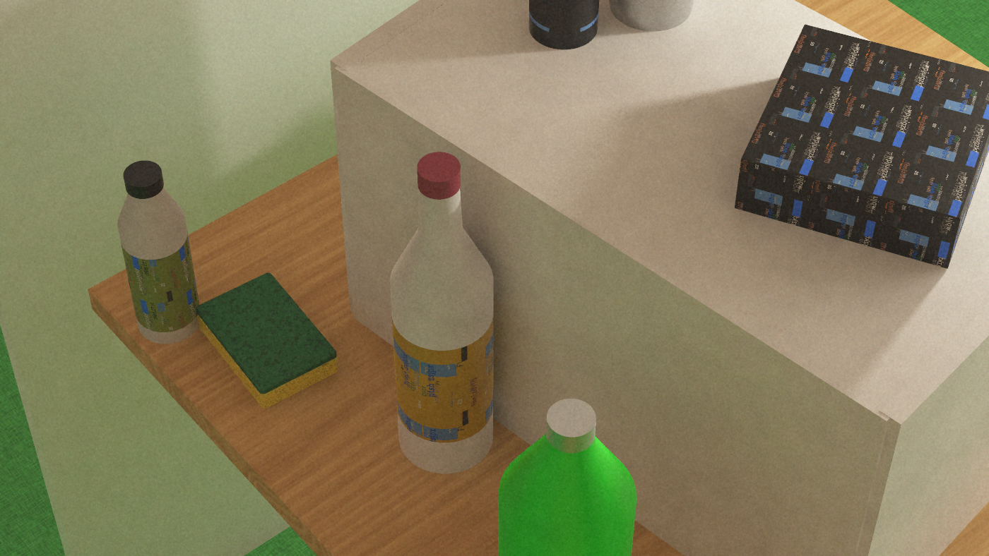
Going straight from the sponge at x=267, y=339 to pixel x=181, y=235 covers 0.1m.
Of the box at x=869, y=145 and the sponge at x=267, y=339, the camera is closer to the box.
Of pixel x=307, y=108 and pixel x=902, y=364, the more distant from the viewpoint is pixel x=307, y=108.
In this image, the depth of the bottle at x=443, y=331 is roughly 1.4m.
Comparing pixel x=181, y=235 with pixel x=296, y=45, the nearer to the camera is pixel x=181, y=235.
